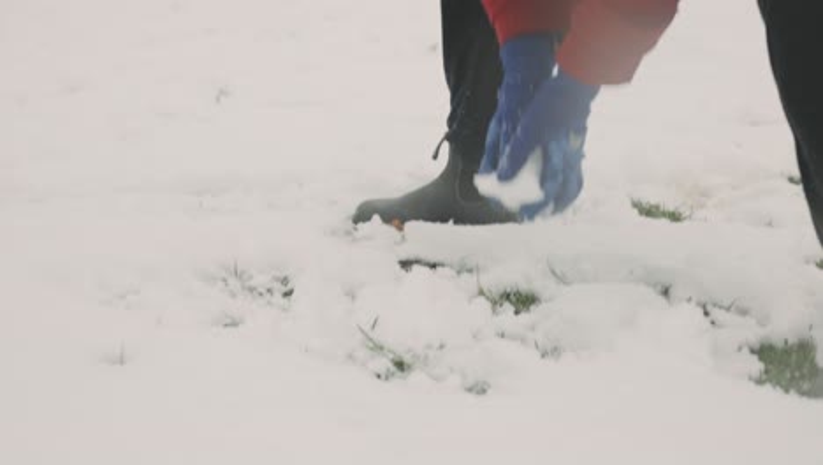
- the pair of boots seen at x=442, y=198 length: 0.3 m.
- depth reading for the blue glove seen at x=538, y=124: 1.7 m.
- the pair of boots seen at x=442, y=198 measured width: 0.1 m.
